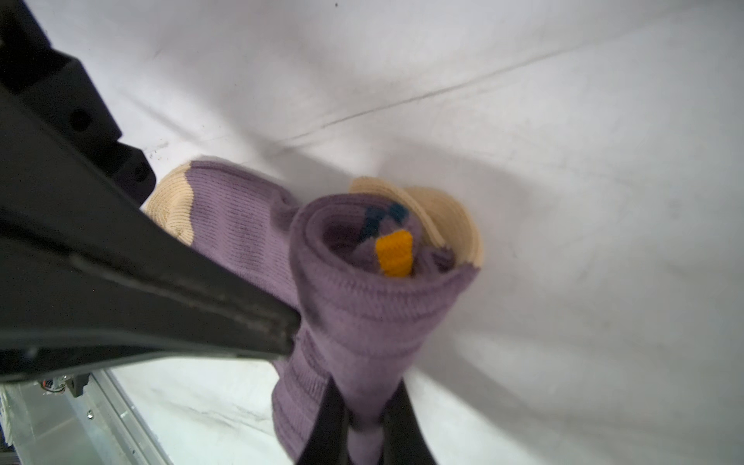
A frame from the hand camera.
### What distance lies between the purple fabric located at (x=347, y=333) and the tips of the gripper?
Approximately 42 millimeters.

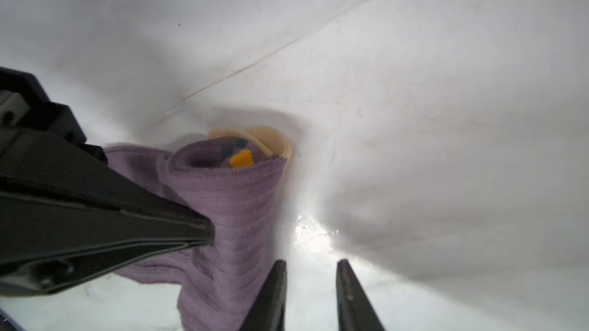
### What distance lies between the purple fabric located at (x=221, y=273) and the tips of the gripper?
Approximately 45 millimeters.

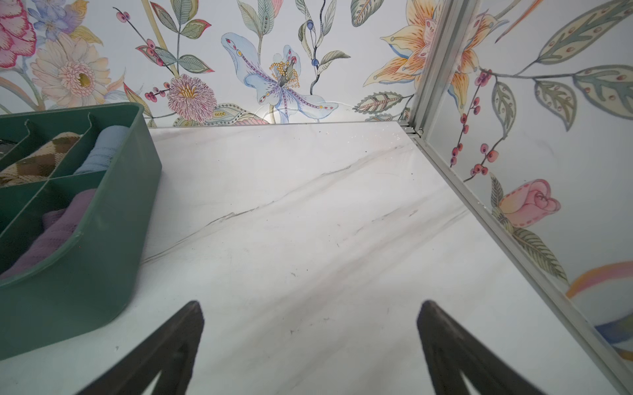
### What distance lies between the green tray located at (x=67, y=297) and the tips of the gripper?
Approximately 158 millimeters.

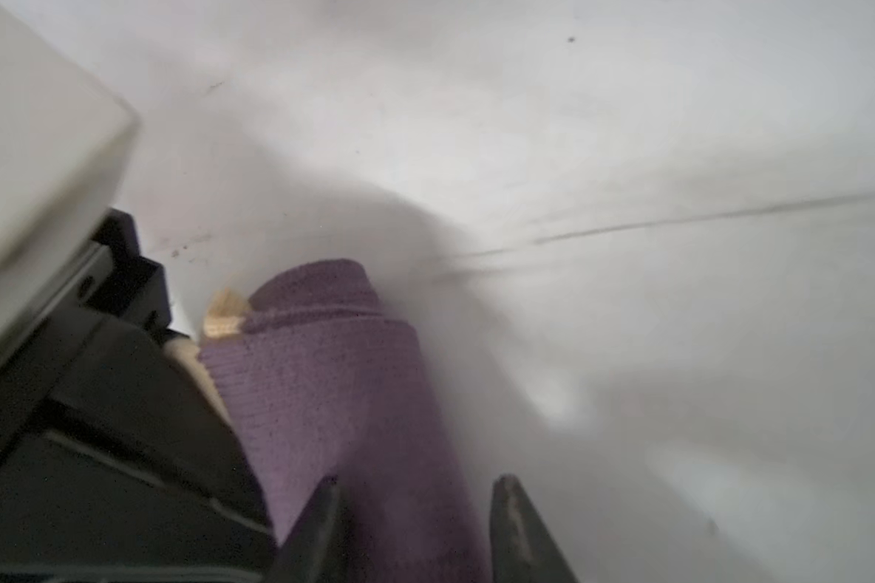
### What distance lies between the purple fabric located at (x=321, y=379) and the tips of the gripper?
Approximately 28 millimeters.

